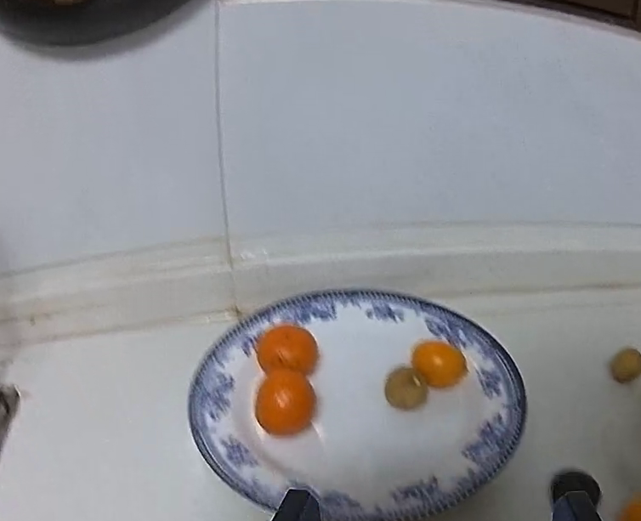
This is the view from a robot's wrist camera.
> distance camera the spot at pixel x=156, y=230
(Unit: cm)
Around 39.9 centimeters
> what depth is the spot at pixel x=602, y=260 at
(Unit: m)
Around 0.435 meters
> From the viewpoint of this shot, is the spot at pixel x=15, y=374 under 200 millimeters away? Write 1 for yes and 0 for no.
0
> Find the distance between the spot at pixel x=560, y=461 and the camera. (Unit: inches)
Around 10.7 inches
